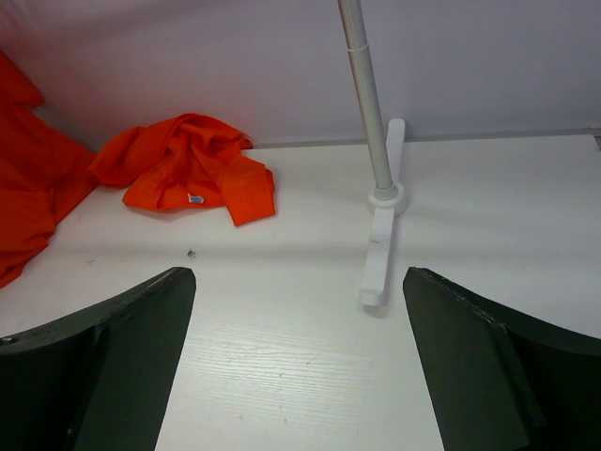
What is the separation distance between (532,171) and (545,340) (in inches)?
22.81

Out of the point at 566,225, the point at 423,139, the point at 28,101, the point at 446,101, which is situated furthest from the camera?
the point at 28,101

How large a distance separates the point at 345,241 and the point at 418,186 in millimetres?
152

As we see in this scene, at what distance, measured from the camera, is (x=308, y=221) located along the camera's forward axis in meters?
0.590

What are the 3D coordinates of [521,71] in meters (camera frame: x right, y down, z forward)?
(0.342, -0.232, 0.558)

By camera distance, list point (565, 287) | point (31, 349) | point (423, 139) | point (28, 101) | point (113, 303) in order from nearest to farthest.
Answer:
point (31, 349) < point (113, 303) < point (565, 287) < point (423, 139) < point (28, 101)

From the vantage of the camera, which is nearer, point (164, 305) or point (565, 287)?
point (164, 305)

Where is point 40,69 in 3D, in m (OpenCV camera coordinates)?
(-0.526, -0.316, 0.750)

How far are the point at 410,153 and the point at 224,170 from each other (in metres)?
0.335

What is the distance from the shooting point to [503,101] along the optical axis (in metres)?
0.599

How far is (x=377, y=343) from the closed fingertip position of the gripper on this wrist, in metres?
0.332

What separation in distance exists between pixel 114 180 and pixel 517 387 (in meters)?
0.812

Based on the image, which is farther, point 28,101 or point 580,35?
point 28,101

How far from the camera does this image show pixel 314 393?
42.3 centimetres

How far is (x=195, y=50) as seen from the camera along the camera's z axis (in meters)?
0.645

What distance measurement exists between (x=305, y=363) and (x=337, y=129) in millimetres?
443

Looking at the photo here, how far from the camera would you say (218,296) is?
0.540 metres

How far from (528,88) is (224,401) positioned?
0.634 metres

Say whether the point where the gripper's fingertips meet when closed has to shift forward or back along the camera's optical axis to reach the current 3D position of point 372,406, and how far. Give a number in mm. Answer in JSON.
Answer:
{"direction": "forward", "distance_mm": 251}

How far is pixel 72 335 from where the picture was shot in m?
0.077

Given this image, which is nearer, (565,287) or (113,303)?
(113,303)

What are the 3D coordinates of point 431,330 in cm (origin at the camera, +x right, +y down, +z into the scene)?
(4.4, 3.4, 12.0)

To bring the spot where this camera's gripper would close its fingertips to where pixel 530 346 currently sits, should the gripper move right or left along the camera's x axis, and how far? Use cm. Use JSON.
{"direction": "right", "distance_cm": 4.4}

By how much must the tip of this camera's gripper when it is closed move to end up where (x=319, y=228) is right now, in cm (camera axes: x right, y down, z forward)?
(3.5, -1.4, 42.6)

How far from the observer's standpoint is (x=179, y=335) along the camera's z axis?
135 millimetres

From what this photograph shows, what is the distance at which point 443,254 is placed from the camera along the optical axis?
497mm

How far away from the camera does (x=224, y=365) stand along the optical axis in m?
0.469
